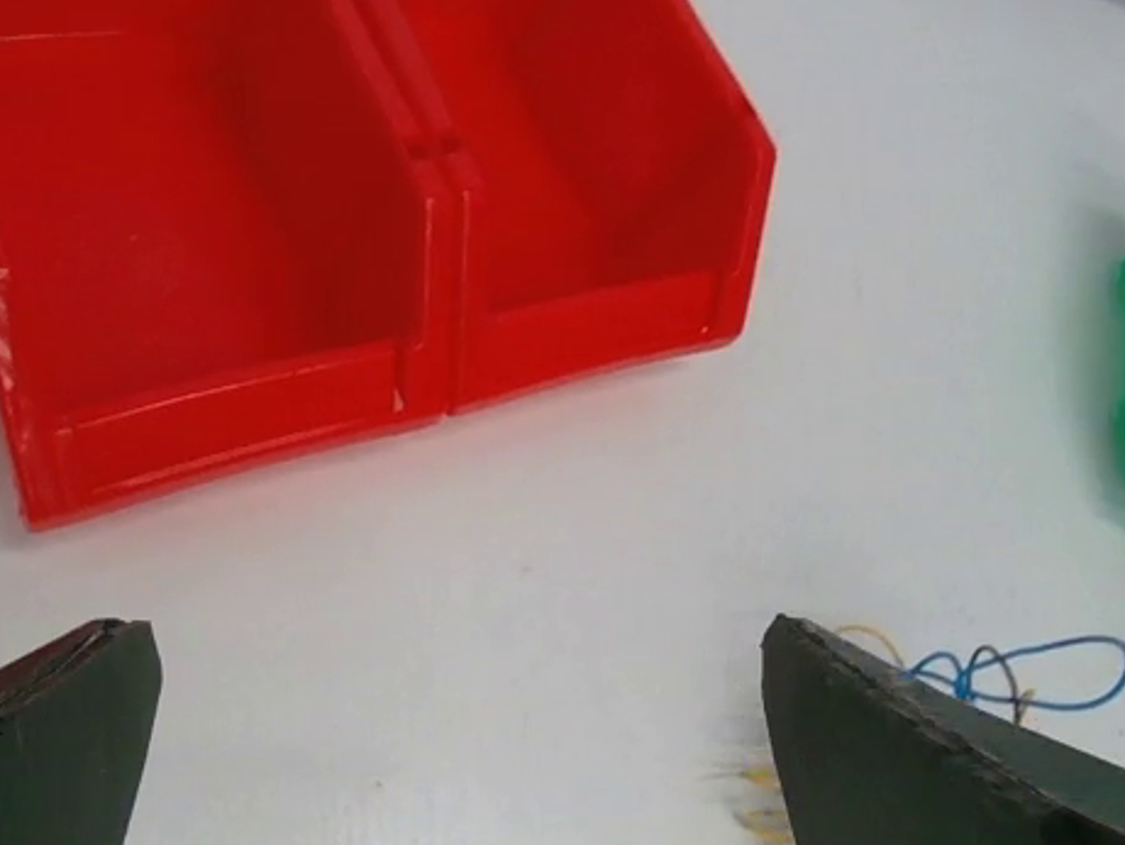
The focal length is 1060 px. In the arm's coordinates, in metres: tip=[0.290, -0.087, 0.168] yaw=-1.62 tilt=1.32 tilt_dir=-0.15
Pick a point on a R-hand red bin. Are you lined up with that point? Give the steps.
R-hand red bin: pixel (355, 155)
Going straight down, the gripper lands at: (241, 804)
Gap right in the image ≈ 0.004 m
Gap up in the image ≈ 0.167 m
Image right, in the arm's axes = (cos(yaw), sin(yaw)) = (cos(-1.62), sin(-1.62)) = (-0.049, -0.999)
Image up, in the arm's axes = (-sin(yaw), cos(yaw)) = (0.999, -0.049)
Move = gap right * image right + gap up * image up = 0.004 * (-0.049, -0.999) + 0.167 * (0.999, -0.049) = (0.167, -0.012) m
Goal = tip + move = (0.290, -0.087) + (0.167, -0.012) = (0.457, -0.099) m
Length of the move = sqrt(0.167^2 + (-0.012)^2) = 0.167 m
Lined up (within 0.02 m)? 0.167 >= 0.02, so no
